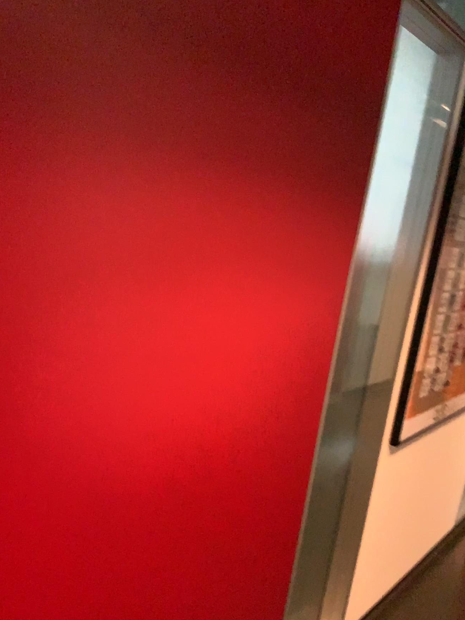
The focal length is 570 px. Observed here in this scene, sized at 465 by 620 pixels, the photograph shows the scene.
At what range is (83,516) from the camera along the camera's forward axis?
38.6 inches

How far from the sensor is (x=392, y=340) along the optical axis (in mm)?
1913

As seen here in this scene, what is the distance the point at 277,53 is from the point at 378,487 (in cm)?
161

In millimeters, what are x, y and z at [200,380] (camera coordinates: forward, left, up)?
(1139, 64, -142)

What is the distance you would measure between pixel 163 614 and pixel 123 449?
47 cm

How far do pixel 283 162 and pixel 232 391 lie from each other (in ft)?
1.63

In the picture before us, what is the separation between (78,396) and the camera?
907mm

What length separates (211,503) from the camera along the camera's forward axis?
4.20 ft

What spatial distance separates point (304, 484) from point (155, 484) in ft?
2.03

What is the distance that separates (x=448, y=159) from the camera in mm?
1832

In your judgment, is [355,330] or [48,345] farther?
[355,330]

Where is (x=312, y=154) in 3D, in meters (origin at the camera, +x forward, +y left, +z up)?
(1.26, -0.18, 0.34)

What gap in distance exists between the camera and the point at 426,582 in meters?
2.68

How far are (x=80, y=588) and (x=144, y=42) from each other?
92 cm

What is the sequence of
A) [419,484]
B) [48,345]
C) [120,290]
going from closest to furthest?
[48,345] → [120,290] → [419,484]

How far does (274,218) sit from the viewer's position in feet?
3.96

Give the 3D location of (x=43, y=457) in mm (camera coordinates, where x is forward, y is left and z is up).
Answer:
(883, 296, -231)

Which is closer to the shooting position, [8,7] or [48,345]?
[8,7]

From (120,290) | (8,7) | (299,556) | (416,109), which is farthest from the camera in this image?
(299,556)

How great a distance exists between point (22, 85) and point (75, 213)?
0.60 ft

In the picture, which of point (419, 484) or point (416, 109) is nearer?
point (416, 109)

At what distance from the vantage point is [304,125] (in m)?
1.21

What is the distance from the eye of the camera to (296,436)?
151 centimetres
